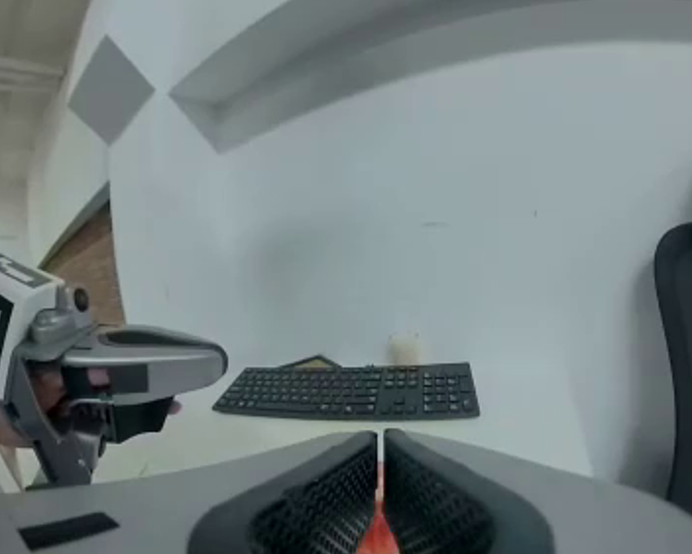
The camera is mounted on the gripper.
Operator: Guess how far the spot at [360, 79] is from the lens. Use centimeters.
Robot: 56.8 centimeters.
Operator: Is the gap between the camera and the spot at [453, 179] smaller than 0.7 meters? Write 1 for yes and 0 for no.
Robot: 1
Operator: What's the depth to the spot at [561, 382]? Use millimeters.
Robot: 404 millimeters.
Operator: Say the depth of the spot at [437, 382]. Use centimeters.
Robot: 44.8 centimeters.
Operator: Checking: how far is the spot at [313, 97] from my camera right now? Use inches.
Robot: 25.1 inches.
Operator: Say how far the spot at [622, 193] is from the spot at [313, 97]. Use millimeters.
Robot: 653 millimeters.
